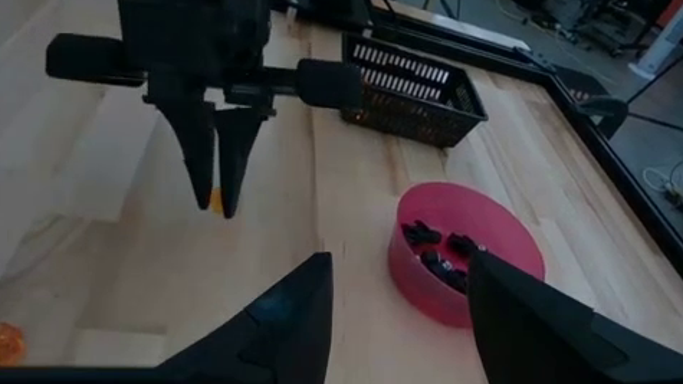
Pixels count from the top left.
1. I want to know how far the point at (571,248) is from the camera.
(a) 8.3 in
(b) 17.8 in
b
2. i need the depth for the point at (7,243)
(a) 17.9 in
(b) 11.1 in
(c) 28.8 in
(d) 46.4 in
b
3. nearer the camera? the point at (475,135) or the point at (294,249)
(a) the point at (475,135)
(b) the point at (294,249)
b
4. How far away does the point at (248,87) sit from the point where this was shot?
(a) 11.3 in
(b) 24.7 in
a
